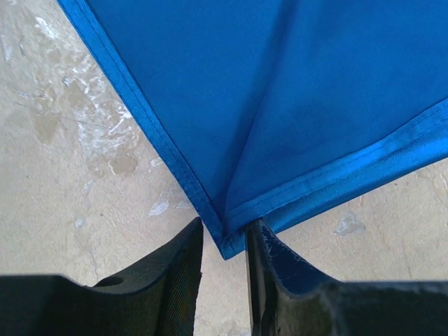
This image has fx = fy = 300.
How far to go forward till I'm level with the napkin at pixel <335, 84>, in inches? 1.5
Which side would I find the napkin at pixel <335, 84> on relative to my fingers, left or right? right
